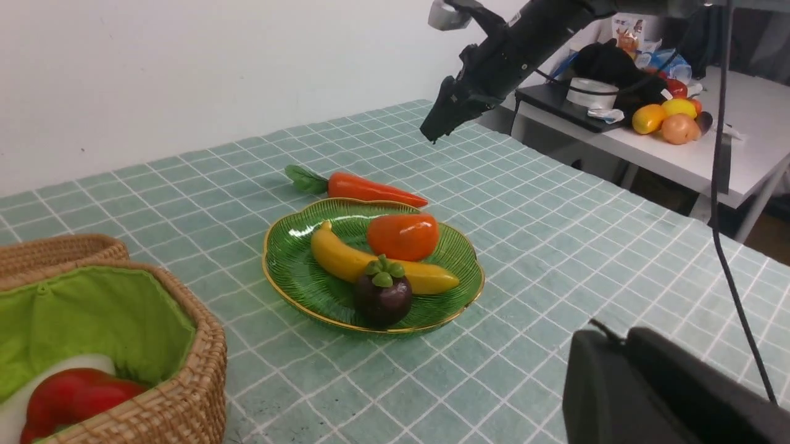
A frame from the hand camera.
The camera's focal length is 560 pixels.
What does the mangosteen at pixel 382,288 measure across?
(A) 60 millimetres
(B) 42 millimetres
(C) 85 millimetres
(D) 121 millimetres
A
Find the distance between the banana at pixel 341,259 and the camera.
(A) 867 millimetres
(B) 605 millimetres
B
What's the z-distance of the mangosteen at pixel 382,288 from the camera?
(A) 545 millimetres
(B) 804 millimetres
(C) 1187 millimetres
A
